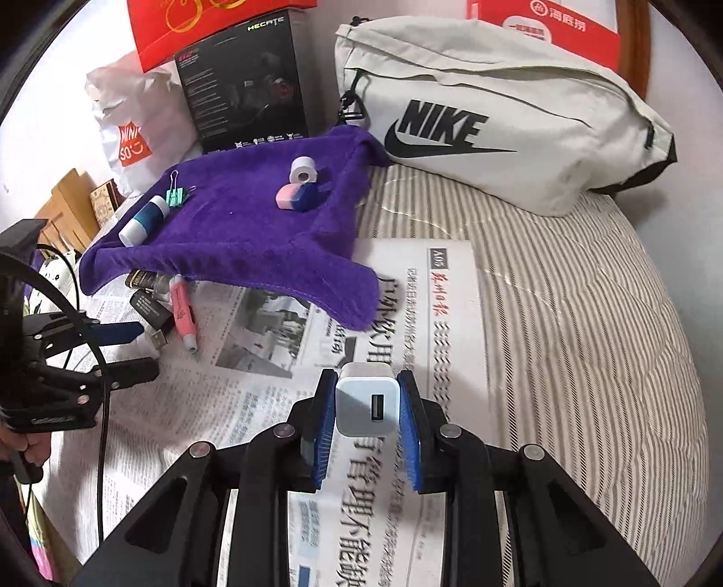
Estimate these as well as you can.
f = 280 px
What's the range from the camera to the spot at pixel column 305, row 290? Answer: 18.6 cm
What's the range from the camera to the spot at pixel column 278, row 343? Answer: 17.6 cm
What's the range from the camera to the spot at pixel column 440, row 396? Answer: 14.5 cm
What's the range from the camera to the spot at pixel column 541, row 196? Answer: 22.1 cm
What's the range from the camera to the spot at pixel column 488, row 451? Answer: 6.9 cm
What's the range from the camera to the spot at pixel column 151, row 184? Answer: 37.1 cm
